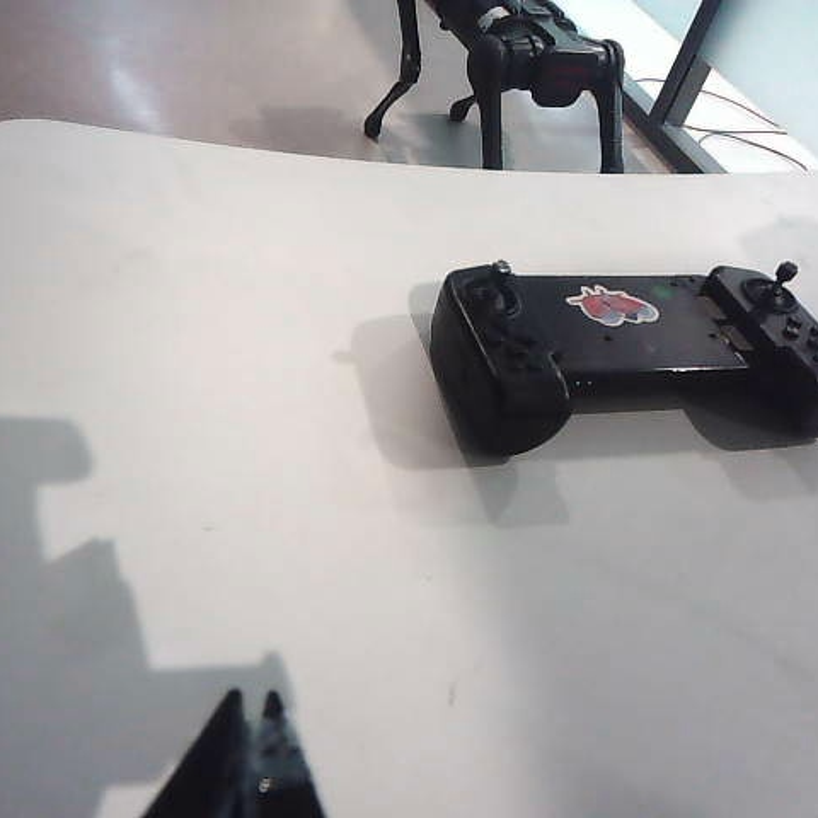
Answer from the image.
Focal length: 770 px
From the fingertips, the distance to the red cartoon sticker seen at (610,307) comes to 37.3 cm.
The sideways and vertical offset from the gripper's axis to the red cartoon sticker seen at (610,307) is 16.0 cm to the right and 7.4 cm down.
